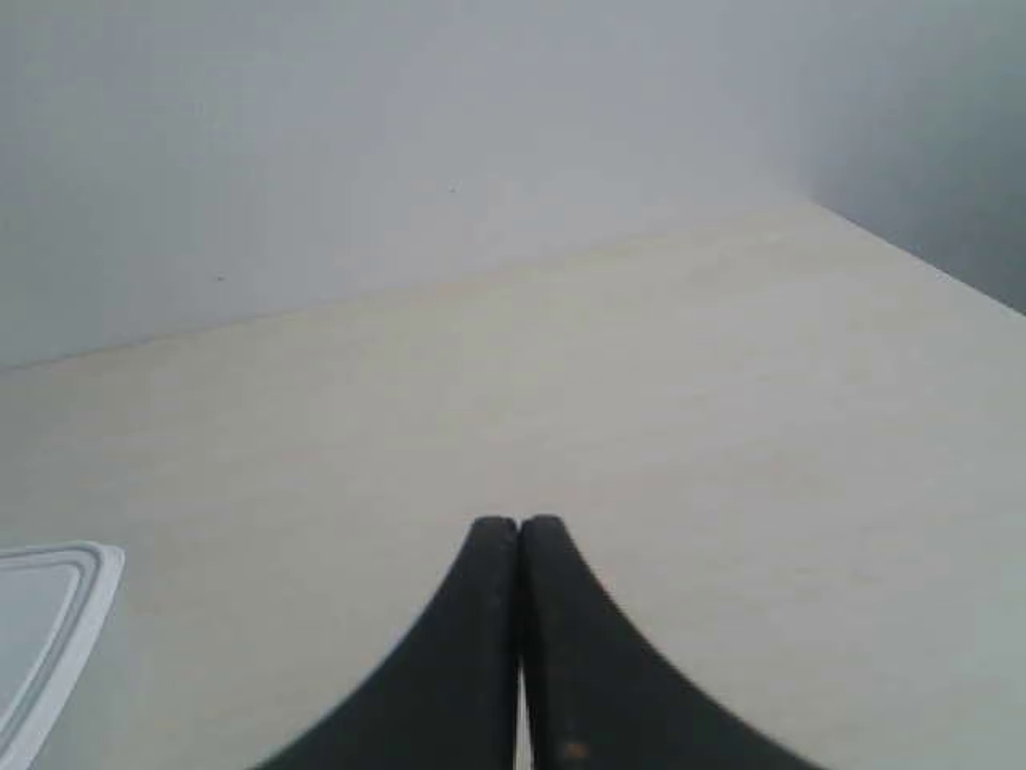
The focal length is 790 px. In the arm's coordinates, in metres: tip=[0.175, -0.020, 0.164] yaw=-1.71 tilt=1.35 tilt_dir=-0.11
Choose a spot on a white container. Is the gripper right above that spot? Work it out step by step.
White container: at (40, 644)
Spot straight below the gripper: below the image
Gap right in the image ~ -0.233 m
Gap up in the image ~ 0.148 m
Image right, in the arm's axes = (cos(yaw), sin(yaw)) = (cos(-1.71), sin(-1.71)) = (-0.139, -0.990)
Image up, in the arm's axes = (-sin(yaw), cos(yaw)) = (0.990, -0.139)
Move = gap right * image right + gap up * image up = -0.233 * (-0.139, -0.990) + 0.148 * (0.990, -0.139) = (0.179, 0.210) m
New position = tip + move = (0.175, -0.020) + (0.179, 0.210) = (0.354, 0.190) m
Distance to move = sqrt(0.179**2 + 0.210**2) = 0.276 m
Lined up (within 0.02 m)? 0.276 >= 0.02, so no
